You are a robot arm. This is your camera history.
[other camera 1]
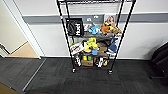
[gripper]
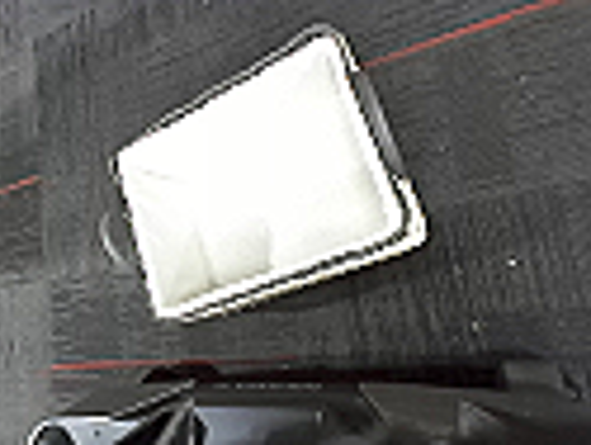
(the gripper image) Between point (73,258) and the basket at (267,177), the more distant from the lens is point (73,258).
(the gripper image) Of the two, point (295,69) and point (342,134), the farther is point (342,134).
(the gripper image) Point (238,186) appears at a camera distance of 29 in.
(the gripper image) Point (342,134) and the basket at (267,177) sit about 6 in from each other.
